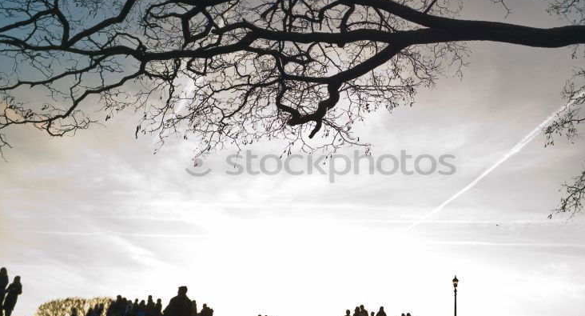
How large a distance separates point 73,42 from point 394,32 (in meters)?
6.18

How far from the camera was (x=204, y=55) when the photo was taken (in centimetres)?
1155

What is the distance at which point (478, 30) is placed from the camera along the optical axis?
10.1 metres

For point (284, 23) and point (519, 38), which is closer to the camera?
point (519, 38)

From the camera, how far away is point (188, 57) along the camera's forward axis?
37.9ft

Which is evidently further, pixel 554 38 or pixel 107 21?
pixel 107 21

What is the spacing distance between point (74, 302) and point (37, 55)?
50188mm

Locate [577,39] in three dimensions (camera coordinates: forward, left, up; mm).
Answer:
(9755, -4817, 2001)

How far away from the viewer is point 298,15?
1292cm

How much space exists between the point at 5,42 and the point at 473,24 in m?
9.00

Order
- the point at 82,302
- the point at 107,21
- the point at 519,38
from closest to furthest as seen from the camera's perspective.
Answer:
the point at 519,38, the point at 107,21, the point at 82,302

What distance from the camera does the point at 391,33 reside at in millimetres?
10623

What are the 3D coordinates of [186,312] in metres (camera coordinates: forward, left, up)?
(15.37, 2.74, -4.01)

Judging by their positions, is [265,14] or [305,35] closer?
[305,35]

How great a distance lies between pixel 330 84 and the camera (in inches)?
453

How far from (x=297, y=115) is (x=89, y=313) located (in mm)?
29652

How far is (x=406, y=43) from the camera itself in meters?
10.8

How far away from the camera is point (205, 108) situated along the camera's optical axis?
502 inches

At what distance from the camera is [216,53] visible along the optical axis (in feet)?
38.2

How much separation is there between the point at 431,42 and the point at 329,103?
2.32 metres

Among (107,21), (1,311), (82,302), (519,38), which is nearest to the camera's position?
(519,38)

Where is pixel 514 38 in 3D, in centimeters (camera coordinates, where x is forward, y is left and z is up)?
(989, -378, 204)

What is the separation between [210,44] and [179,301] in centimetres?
702
